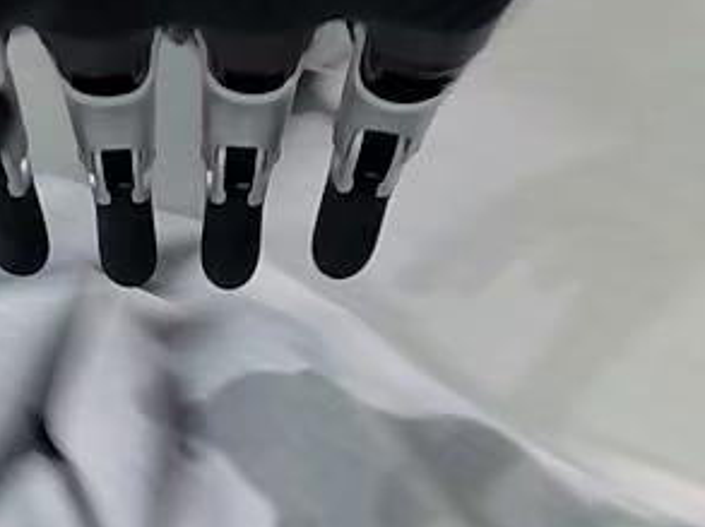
Which sits further from the lens, point [561, 501] or point [143, 210]?
=> Point [561, 501]
What's the depth to point [436, 434] (inches)?
=> Around 8.9 inches
Range to point [436, 516] (inches)?
=> Around 8.1 inches
How far is point [258, 30] from where the picture was taken (inches)?
=> Around 3.2 inches
Work out how far point [258, 30] is from point [143, 210]. In inches, please.
=> Around 3.8 inches
How far are point [436, 434] and point [330, 205] from each other (inches)?
=> Around 3.5 inches
